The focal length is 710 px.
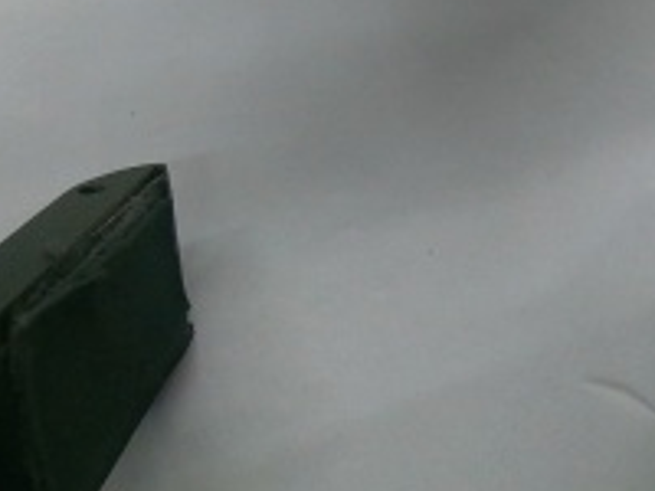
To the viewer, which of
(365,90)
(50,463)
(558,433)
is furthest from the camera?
(365,90)

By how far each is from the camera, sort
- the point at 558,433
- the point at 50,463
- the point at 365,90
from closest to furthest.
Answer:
the point at 50,463 < the point at 558,433 < the point at 365,90

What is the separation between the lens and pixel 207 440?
0.323 ft

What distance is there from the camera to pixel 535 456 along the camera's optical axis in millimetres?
92

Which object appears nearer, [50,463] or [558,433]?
[50,463]

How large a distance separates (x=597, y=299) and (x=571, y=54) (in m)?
0.043

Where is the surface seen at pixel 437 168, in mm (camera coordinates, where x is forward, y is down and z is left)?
(110, -12, -17)

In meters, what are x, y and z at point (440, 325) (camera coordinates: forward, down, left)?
(0.100, 0.011, -0.016)

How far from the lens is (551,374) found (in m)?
0.096

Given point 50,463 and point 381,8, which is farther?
point 381,8

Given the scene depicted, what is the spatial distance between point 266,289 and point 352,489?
1.19 inches

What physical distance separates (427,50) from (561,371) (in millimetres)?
57

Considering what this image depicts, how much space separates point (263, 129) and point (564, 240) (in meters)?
0.050

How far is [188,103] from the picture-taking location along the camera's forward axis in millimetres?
119

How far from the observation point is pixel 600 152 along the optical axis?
0.107m

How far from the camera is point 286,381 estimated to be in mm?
100

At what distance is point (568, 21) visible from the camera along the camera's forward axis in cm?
11.7

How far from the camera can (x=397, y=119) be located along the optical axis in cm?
11.3

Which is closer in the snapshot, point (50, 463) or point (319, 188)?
point (50, 463)

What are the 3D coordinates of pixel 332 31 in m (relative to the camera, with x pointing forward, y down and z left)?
(0.121, -0.037, -0.001)

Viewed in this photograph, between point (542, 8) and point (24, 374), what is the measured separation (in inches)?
3.84

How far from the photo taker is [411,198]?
10.8cm

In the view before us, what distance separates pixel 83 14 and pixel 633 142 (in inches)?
3.76
